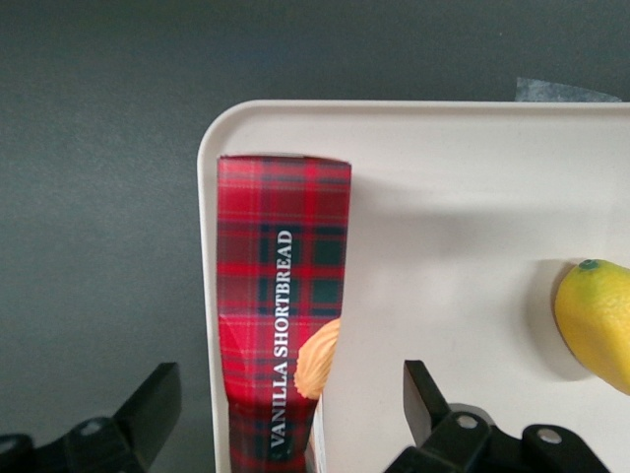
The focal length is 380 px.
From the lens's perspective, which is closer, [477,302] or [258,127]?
[258,127]

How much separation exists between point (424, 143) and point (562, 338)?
155 mm

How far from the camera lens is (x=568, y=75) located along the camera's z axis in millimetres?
222

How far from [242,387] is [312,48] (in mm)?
177

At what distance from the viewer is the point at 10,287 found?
8.31 inches

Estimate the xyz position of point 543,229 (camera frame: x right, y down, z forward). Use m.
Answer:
(0.138, -0.008, 0.232)

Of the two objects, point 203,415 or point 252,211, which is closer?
point 252,211

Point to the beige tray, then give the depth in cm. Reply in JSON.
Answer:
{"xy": [443, 197], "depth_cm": 22.5}

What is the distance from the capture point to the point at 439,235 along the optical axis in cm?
22.8

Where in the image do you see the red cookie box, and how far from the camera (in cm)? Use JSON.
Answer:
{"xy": [280, 325], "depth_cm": 11.9}

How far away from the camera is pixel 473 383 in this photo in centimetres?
24.3

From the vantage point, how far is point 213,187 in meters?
0.210

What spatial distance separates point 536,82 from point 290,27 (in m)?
0.145

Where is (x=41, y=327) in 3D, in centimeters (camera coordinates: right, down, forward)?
(-15.7, 4.9, 21.5)

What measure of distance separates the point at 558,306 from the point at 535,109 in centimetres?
11.9

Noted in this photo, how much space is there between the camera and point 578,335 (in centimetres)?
22.3

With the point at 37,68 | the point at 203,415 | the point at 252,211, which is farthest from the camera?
the point at 203,415

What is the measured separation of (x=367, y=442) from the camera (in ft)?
0.797

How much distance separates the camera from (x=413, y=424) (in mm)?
131
